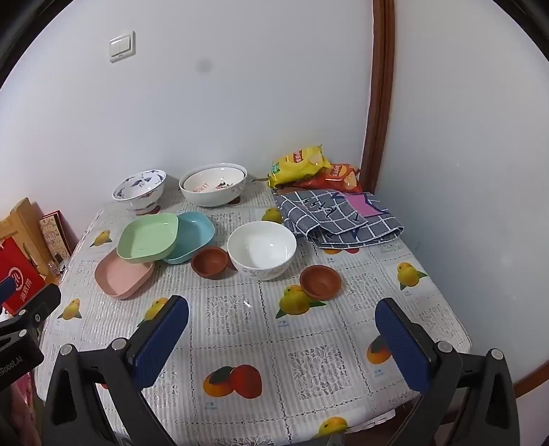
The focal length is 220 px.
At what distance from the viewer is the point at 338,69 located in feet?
1.83

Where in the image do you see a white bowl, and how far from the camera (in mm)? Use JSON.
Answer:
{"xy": [262, 249], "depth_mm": 433}

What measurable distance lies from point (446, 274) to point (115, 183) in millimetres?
1080

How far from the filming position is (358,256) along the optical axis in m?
0.44

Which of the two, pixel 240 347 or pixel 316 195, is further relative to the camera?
pixel 316 195

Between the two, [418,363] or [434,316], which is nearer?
[418,363]

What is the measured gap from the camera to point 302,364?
26.6 centimetres

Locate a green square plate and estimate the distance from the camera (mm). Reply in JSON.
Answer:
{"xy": [149, 235], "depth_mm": 440}

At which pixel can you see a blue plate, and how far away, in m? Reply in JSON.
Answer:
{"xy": [194, 233], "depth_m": 0.488}

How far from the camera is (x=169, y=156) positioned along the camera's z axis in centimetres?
63.1

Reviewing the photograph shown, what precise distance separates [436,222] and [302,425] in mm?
568

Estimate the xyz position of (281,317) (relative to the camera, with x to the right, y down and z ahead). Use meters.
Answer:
(0.010, 0.151, 0.331)

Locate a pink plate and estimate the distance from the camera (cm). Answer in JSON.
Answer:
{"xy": [122, 276], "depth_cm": 38.3}

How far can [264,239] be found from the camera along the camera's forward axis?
435mm

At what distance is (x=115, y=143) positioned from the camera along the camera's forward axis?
0.55 metres

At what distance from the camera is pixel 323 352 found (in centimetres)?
27.8

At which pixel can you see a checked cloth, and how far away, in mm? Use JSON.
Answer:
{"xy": [338, 217], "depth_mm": 501}

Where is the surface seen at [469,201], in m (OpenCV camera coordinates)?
(0.453, -0.059, 0.360)

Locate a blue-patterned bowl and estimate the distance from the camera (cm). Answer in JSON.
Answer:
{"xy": [139, 189], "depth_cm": 62.1}

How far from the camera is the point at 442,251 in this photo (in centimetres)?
46.6

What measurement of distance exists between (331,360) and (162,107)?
0.75m

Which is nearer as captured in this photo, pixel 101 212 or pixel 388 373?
pixel 388 373

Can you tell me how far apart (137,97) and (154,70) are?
96 millimetres
